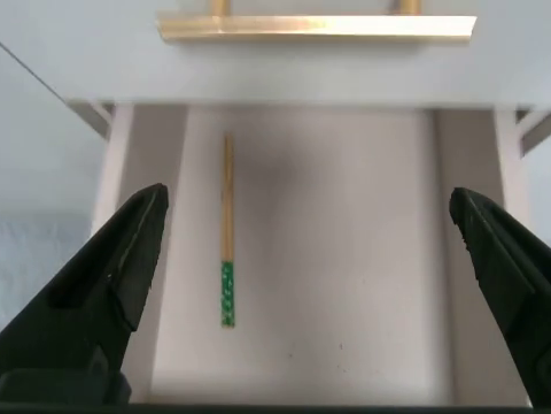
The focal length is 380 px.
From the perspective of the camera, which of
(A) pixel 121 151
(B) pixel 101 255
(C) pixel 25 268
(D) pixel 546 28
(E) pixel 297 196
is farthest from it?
(C) pixel 25 268

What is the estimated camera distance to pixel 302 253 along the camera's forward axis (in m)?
0.447

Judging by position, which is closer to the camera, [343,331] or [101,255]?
[101,255]

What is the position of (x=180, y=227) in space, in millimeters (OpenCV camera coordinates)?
(-113, 24, 456)

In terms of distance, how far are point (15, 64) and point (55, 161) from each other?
0.485 feet

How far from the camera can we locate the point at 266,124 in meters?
0.494

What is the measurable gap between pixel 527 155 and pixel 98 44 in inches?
14.29

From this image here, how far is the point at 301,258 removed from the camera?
44.5 cm

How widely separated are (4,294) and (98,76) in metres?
0.802

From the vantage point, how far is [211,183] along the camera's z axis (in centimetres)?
47.9

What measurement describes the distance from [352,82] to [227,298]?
0.286 metres

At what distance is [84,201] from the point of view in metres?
0.483

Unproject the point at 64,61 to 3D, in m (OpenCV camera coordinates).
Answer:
(-0.125, -0.086, 0.225)

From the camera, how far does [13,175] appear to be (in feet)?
1.311

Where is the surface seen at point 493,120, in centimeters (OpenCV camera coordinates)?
(17.9, -7.2, 30.3)

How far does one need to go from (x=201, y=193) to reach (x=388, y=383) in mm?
305

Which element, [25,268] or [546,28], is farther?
[25,268]

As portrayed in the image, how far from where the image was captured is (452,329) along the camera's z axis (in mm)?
392

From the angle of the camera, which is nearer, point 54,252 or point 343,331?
point 343,331

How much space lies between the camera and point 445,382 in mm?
390

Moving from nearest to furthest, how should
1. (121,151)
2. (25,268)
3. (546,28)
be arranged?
(546,28) < (121,151) < (25,268)

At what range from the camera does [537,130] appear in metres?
0.302

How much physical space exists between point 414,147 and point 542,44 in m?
0.256
